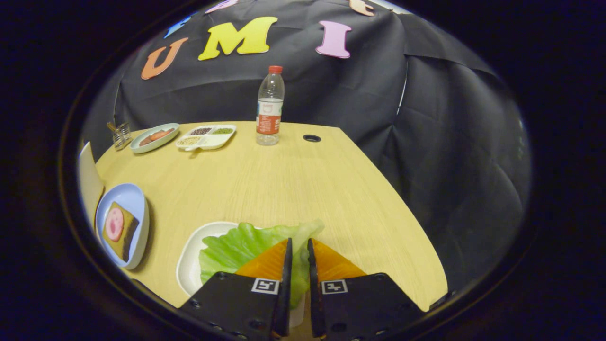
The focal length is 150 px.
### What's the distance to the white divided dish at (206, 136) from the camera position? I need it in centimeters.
36.8 centimeters

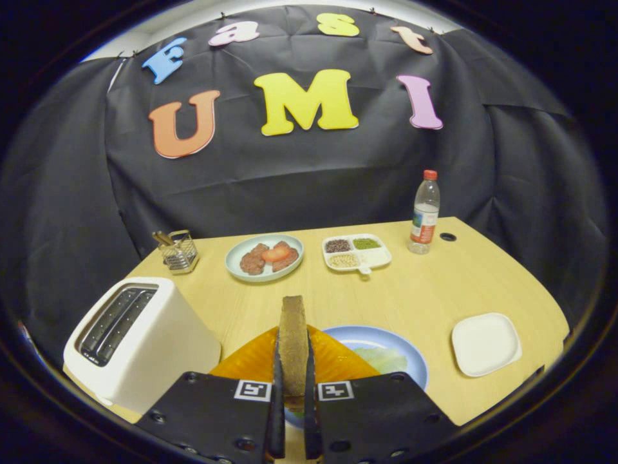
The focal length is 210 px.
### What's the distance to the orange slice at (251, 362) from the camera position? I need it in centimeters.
8.2 centimeters

